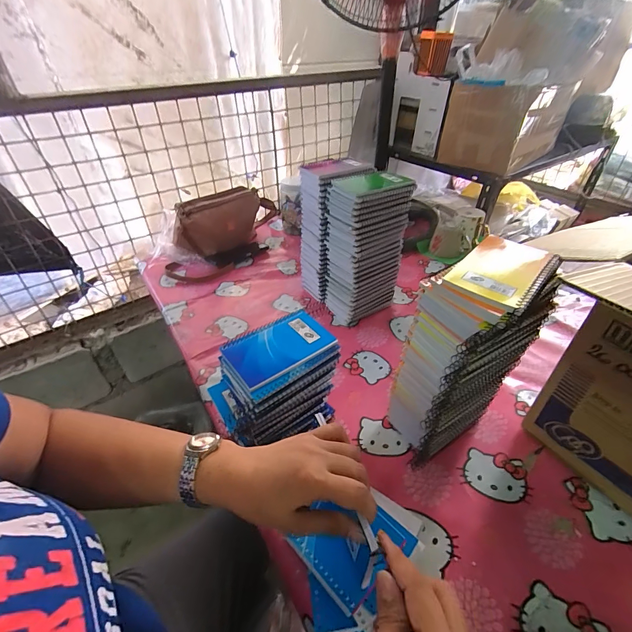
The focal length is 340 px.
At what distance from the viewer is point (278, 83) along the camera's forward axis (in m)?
1.009

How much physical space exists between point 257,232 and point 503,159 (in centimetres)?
76.1

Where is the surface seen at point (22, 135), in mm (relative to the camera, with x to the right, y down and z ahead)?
(-629, -387, 732)

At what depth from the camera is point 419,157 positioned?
1.156m

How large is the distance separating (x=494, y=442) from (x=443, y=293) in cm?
29.8

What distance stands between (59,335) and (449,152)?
1.294 meters

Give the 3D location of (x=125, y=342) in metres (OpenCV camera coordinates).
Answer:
(-0.603, 0.085, 1.082)

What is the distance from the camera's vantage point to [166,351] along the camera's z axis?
3.838 ft

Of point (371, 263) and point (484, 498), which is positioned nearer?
point (484, 498)

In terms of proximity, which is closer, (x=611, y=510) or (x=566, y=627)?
(x=566, y=627)

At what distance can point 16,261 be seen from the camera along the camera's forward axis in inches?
33.08

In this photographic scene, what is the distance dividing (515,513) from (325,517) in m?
0.319

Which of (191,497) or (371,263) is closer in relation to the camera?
(191,497)

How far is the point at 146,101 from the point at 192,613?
1.023 m

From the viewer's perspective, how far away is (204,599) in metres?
0.446

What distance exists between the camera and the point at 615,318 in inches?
14.65

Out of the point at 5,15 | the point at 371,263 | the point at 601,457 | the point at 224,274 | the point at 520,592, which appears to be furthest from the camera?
the point at 5,15

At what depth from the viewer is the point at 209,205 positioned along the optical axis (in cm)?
88.9

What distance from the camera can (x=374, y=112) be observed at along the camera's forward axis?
47.77 inches

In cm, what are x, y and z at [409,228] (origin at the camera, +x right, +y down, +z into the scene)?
(31.0, -28.9, 112.7)

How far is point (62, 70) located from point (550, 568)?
6.754ft

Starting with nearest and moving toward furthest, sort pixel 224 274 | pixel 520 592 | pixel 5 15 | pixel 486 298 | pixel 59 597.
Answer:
1. pixel 59 597
2. pixel 486 298
3. pixel 520 592
4. pixel 224 274
5. pixel 5 15

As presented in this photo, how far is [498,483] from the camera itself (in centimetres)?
47.6
